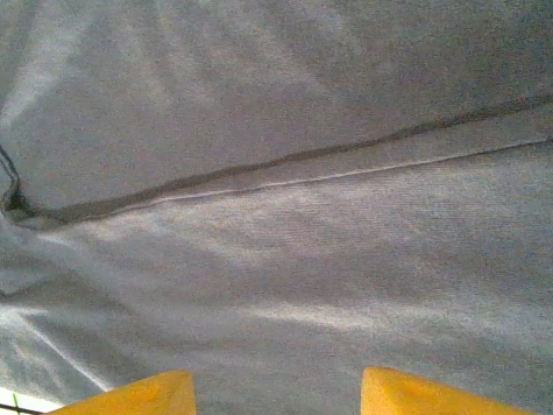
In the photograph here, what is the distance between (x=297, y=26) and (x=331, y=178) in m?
0.06

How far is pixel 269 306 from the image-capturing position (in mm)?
192

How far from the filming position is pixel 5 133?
0.28m

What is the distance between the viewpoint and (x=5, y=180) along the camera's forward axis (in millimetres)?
288

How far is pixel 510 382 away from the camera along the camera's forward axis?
146 mm

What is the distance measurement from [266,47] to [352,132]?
0.05 metres

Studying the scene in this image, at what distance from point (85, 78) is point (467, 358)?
21.5cm

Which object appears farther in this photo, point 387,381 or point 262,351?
point 262,351

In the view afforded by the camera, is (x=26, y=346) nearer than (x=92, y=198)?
No

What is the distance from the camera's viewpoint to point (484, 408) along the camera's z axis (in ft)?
0.23

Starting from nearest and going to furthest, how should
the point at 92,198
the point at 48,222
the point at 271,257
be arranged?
the point at 271,257 → the point at 92,198 → the point at 48,222

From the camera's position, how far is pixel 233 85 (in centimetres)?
18.7

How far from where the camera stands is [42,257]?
27.7 centimetres

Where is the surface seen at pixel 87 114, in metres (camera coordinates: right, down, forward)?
(-0.098, -0.048, 0.237)

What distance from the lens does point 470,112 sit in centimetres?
14.2

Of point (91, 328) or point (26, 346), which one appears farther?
point (26, 346)

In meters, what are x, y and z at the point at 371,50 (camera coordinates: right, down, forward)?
(0.032, -0.052, 0.156)

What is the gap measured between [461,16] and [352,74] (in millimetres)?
37

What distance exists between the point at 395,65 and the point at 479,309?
0.08 metres

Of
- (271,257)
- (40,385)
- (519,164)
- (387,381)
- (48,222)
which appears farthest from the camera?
(40,385)

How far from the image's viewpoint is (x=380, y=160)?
0.16 m

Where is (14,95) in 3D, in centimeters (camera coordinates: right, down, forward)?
(-15.5, -6.6, 26.9)
